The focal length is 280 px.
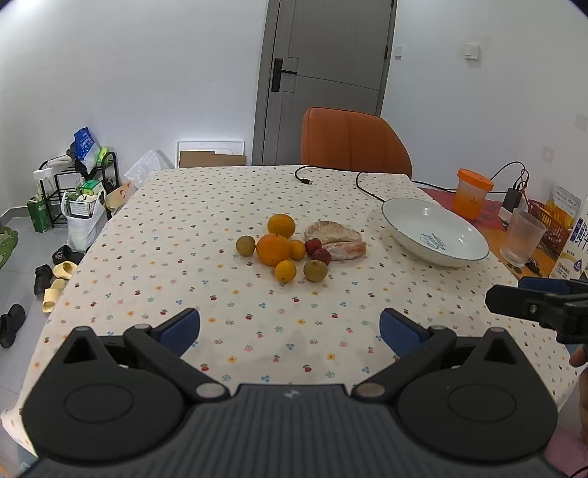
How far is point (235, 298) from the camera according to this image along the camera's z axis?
0.29 meters

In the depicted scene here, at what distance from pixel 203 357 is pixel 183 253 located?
162 mm

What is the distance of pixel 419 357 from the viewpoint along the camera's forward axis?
0.237 ft

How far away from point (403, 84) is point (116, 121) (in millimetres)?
1935

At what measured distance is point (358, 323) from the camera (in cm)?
27.3

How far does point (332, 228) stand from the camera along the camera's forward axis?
410 millimetres

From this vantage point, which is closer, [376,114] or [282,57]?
[282,57]

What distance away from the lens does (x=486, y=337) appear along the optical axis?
0.07 m

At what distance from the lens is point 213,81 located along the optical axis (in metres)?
1.49

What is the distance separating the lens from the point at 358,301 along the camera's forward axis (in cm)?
30.2

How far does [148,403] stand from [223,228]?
369mm

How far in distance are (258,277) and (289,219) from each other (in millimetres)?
106

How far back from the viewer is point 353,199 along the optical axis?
0.56 meters

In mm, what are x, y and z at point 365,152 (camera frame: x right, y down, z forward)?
(253, -320, 893)

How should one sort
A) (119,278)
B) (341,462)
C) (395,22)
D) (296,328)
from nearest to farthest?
(341,462), (296,328), (119,278), (395,22)

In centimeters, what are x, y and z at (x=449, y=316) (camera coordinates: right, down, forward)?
(19.6, 9.0, 29.4)

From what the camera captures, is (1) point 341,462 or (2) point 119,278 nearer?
(1) point 341,462

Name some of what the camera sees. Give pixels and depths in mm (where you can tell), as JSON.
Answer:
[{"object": "orange-lidded cup", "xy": [472, 195], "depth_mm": 559}, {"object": "empty white bowl", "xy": [437, 235], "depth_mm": 462}, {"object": "orange chair", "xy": [353, 143], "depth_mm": 875}, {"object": "black cable", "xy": [304, 181]}, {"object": "spotted tablecloth", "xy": [206, 228], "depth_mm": 399}, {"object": "clear glass", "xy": [522, 239]}]
